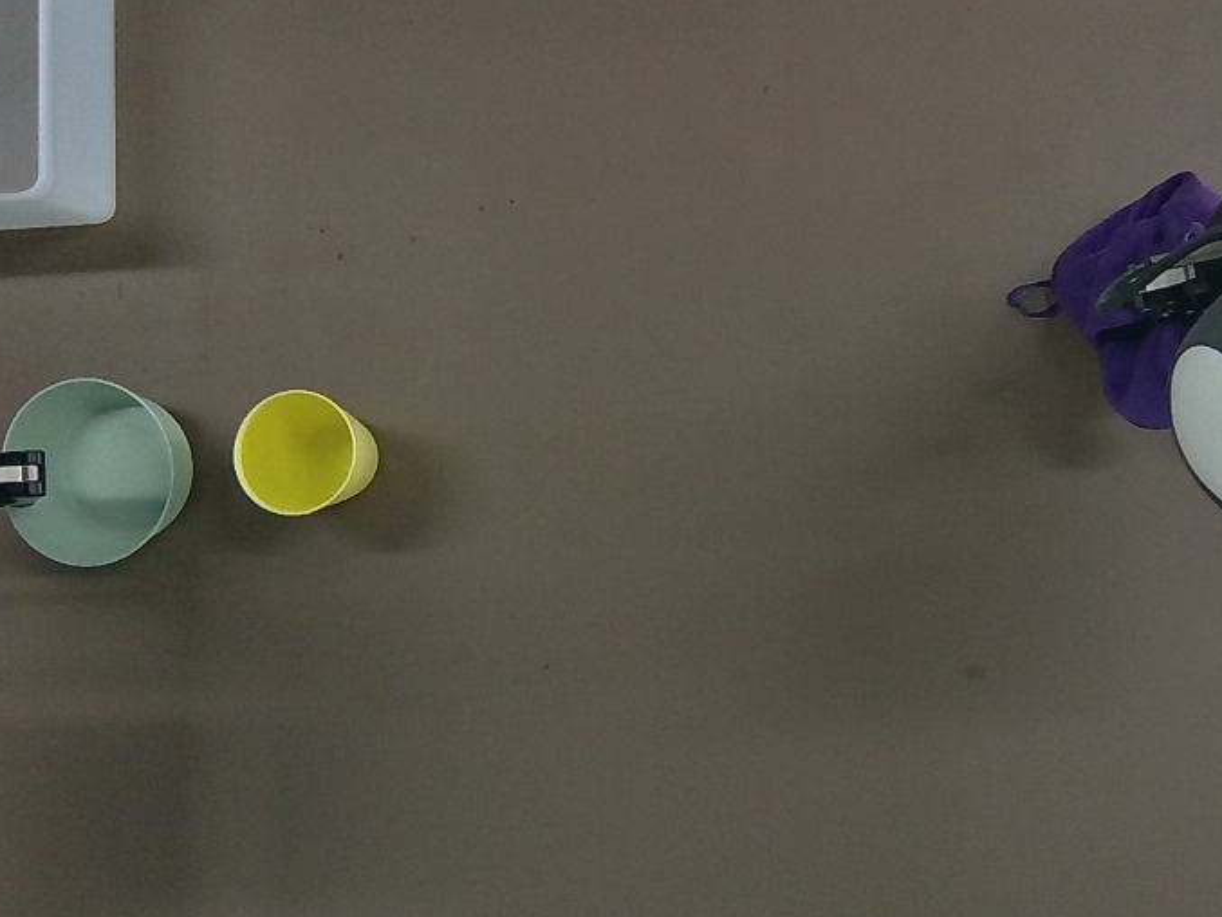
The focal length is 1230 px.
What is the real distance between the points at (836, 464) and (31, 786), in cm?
57.8
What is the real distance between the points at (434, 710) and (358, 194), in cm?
36.3
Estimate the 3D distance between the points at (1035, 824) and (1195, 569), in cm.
20.5
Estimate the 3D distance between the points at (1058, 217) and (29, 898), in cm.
83.2
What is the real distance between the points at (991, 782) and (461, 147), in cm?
57.3
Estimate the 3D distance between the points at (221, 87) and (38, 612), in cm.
38.3
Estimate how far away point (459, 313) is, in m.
0.854
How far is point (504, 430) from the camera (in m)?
0.848
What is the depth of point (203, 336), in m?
0.847
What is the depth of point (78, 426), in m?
0.828
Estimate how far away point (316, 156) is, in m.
0.868
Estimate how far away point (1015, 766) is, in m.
0.834
